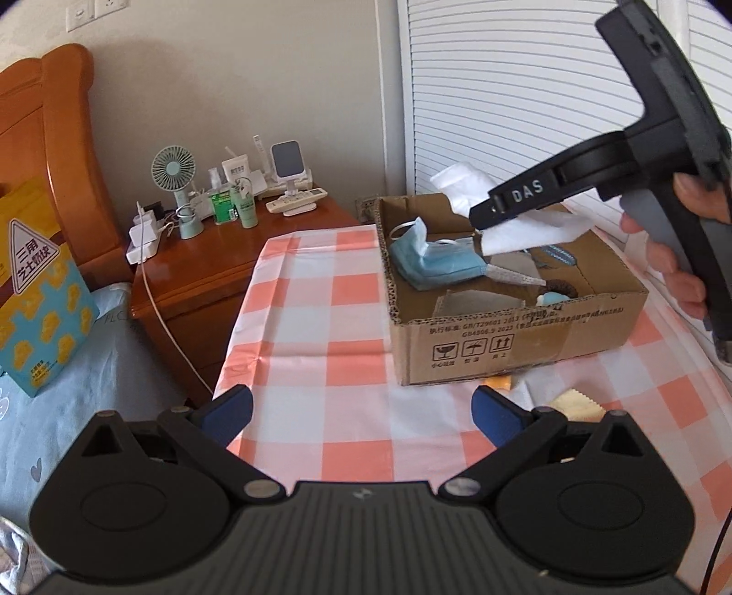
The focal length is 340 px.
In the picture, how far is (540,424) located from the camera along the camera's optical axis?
8.0 centimetres

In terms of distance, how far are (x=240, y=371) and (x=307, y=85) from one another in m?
0.842

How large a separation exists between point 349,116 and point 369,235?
0.630 m

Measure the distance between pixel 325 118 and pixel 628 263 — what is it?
86.4 centimetres

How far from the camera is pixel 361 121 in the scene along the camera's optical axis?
94.7cm

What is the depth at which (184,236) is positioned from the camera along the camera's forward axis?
2.264 ft

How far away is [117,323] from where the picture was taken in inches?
20.40

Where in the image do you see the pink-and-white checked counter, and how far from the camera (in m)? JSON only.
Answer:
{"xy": [320, 320], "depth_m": 0.367}

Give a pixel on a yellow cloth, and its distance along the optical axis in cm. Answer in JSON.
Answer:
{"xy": [574, 406], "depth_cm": 23.8}

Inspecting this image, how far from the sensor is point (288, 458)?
0.248m

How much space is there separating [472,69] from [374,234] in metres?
0.515

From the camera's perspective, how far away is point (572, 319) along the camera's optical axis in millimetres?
249

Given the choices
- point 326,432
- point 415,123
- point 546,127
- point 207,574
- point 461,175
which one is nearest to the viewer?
point 207,574

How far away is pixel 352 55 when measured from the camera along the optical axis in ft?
2.618

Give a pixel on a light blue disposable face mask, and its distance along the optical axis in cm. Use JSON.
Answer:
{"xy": [430, 262], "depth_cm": 33.5}

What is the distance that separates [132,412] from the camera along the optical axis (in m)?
0.419

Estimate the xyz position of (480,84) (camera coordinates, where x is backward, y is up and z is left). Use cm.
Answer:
(-62.3, 50.5, -27.2)

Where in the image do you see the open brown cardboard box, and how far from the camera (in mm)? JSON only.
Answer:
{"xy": [516, 320], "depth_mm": 247}

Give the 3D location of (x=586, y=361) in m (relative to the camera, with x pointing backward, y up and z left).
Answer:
(-0.286, -0.056, -0.227)

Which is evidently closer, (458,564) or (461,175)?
(458,564)

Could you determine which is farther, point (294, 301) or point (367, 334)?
point (294, 301)
